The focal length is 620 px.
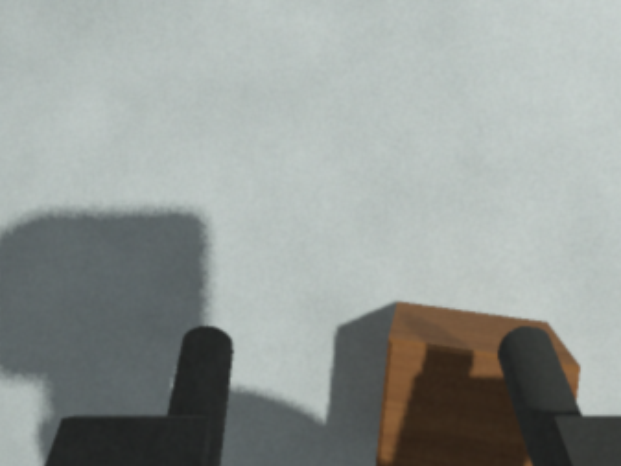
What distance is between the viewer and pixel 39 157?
0.171 meters

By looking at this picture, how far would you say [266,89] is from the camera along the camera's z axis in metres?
0.157

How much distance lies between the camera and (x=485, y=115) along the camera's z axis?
14.7 centimetres

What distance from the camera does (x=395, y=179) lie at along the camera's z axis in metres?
0.153

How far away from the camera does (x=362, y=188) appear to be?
155mm

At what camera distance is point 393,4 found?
0.149 m

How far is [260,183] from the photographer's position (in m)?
0.160

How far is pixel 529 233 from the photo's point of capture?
149 mm
